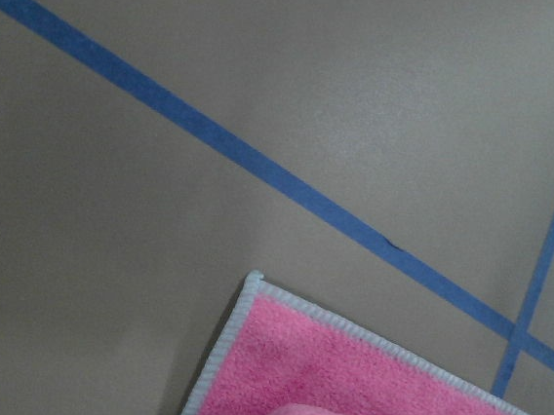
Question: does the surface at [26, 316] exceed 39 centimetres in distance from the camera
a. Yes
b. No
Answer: b.

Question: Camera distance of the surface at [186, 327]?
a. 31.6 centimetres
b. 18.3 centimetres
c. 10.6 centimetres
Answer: b.

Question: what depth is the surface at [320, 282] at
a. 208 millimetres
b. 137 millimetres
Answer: a.

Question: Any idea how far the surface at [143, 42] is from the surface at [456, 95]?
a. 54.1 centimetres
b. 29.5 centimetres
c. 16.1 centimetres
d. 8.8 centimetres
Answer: c.

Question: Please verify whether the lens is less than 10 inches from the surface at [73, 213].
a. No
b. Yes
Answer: b.

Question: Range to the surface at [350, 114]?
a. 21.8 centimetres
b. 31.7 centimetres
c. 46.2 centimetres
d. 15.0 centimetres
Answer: a.

